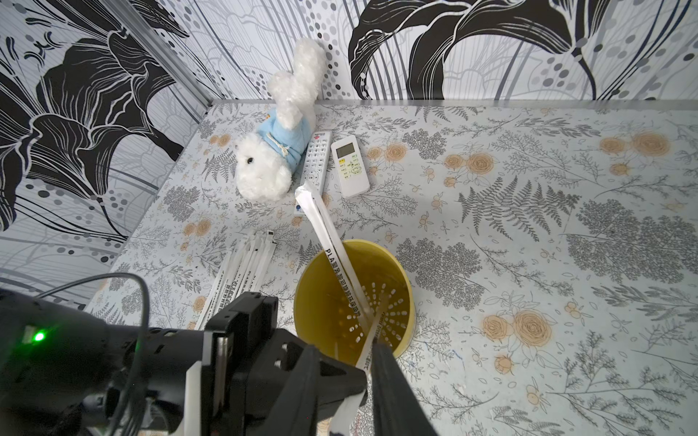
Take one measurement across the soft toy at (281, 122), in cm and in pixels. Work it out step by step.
Real size ≈ 30.4 cm
Endpoints: (249, 199), (316, 43)
Size in the image = √((316 − 249)² + (199 − 43)²) = 170 px
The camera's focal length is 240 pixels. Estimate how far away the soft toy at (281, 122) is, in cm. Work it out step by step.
Distance from the camera = focal length × real size / size in the image = 240 × 30.4 / 170 = 42.9 cm
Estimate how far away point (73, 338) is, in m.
0.125
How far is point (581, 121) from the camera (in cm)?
38.4
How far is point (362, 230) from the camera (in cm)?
42.3
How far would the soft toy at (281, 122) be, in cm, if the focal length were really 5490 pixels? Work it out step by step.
Distance from the camera = focal length × real size / size in the image = 5490 × 30.4 / 170 = 981.7 cm
